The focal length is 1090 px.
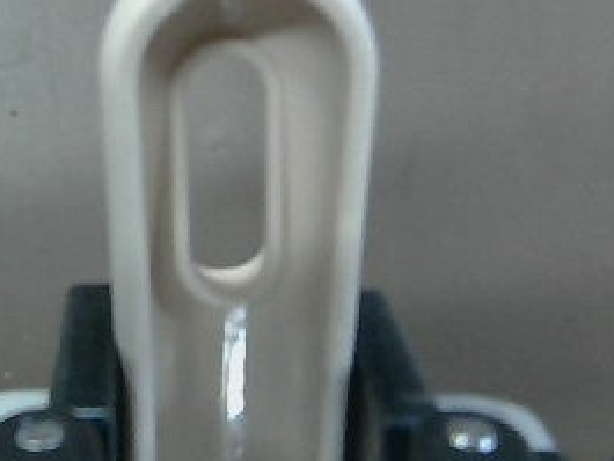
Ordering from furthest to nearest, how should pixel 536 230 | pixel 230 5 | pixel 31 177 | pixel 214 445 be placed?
pixel 536 230, pixel 31 177, pixel 214 445, pixel 230 5

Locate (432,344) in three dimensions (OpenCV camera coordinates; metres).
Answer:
(0.033, 0.030, 0.302)

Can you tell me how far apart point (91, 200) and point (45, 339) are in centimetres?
3.9

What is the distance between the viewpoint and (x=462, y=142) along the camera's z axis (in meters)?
0.298

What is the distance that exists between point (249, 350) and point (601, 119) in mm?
172

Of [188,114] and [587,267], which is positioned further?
[587,267]

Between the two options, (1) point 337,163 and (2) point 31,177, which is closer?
(1) point 337,163

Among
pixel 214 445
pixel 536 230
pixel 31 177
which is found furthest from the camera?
pixel 536 230

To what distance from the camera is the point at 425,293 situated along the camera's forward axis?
0.301 m

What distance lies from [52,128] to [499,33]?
0.122 m

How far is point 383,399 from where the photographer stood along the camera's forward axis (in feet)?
0.429

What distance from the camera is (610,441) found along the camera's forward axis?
0.312m

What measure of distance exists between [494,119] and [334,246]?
6.28 inches

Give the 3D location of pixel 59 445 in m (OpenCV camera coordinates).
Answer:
(-0.025, 0.022, 0.110)

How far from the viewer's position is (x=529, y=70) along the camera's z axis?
0.979 ft

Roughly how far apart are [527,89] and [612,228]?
0.143ft

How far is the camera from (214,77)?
11.24 inches

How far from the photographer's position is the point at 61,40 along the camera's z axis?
0.920 ft

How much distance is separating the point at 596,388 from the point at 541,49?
0.301ft

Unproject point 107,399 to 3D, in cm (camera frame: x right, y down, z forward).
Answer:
(-2.3, 1.9, 12.3)

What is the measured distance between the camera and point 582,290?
30.7cm

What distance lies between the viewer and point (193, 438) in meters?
0.164
